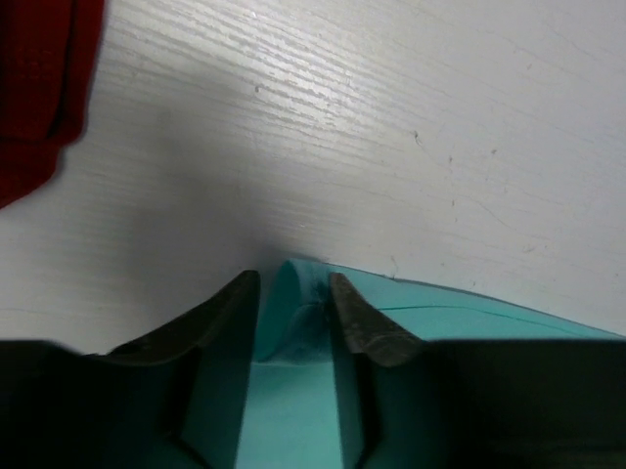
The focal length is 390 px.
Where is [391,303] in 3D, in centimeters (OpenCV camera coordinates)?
(3.8, 2.9, 16.8)

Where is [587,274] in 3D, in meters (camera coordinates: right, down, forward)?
(0.144, 0.018, 0.194)

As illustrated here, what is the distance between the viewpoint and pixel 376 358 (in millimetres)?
68

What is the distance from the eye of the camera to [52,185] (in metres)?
0.125

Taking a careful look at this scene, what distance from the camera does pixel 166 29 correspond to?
117mm

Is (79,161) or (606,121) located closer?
(79,161)

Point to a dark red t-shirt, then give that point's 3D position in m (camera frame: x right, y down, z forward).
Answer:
(39, 88), at (-0.072, -0.041, 0.103)

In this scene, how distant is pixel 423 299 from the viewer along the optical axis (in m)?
0.172

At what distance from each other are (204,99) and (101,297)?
81 millimetres

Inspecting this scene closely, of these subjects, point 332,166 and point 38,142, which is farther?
point 332,166

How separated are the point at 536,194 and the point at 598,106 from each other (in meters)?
0.043

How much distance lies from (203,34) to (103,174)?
0.056 m

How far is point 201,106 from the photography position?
127 millimetres

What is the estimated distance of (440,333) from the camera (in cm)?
18.1

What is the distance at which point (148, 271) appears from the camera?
142mm

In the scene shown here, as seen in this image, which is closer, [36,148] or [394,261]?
[36,148]

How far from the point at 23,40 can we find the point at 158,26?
0.036 meters

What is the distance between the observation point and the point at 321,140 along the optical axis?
140mm
